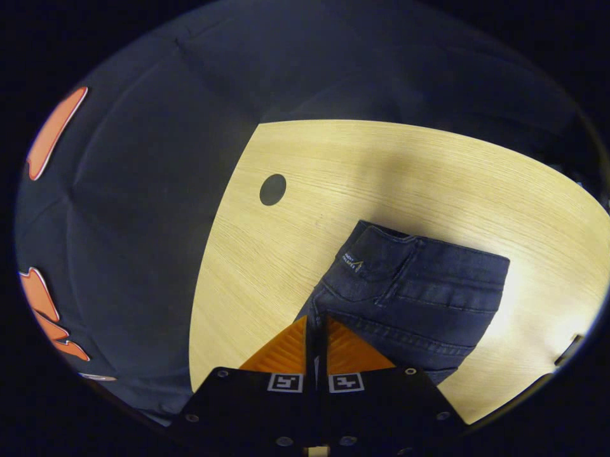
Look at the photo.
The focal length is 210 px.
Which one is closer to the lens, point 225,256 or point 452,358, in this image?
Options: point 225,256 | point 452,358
point 452,358

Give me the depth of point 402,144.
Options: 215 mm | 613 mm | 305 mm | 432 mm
215 mm

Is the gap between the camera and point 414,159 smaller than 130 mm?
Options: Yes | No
No

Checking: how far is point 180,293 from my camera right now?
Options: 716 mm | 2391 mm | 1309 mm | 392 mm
392 mm

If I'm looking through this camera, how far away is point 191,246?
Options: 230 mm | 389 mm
389 mm

